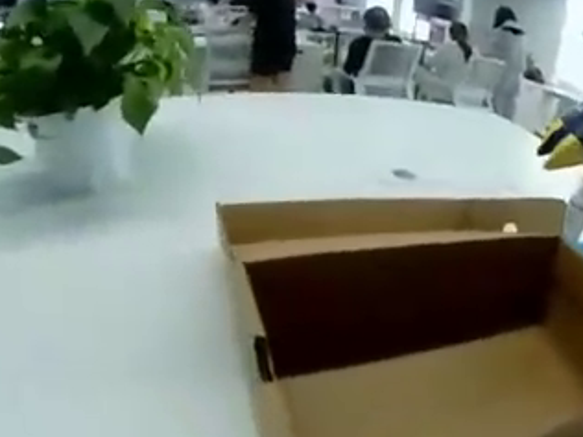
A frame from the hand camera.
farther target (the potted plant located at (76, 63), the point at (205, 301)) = potted plant located at (76, 63)
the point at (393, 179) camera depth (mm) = 582
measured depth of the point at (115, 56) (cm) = 41.8
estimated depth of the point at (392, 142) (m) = 0.745
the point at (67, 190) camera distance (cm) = 50.3
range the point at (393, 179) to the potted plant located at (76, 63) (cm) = 46.5
